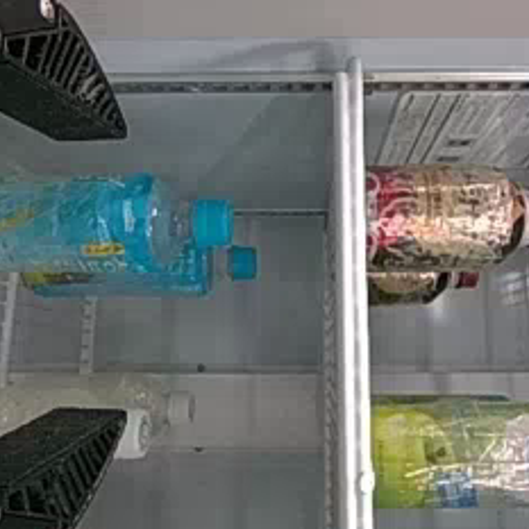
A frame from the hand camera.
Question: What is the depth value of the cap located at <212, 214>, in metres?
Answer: It's roughly 0.305 metres from the lens.

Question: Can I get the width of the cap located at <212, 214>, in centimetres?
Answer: Looks like 2.4 centimetres.

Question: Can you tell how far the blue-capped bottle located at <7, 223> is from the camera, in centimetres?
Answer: 29.4 centimetres or so.

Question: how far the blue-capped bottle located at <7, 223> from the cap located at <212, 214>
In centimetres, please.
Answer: Close to 12.2 centimetres.

